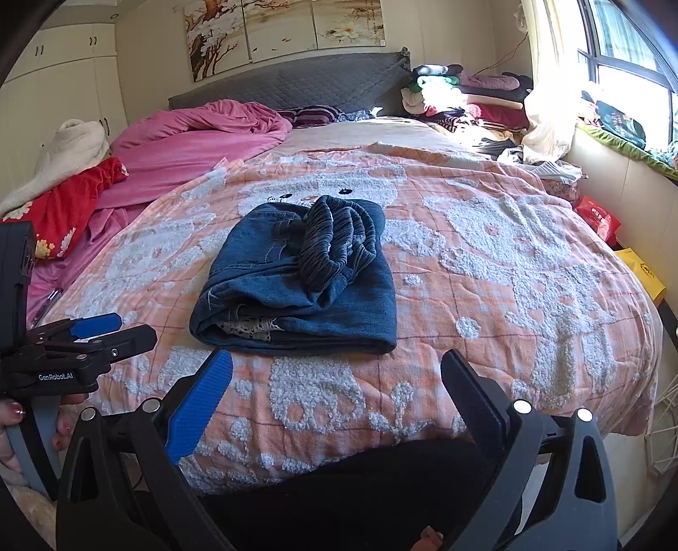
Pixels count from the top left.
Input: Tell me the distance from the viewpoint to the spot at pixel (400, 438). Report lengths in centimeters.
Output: 16.2cm
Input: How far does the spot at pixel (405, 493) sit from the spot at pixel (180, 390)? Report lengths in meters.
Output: 0.140m
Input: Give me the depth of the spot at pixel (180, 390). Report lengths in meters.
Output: 0.074m
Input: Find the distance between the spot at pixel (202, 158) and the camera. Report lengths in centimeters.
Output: 73.0cm
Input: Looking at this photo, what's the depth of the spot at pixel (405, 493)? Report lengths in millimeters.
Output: 114mm
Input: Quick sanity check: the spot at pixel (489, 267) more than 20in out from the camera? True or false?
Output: false
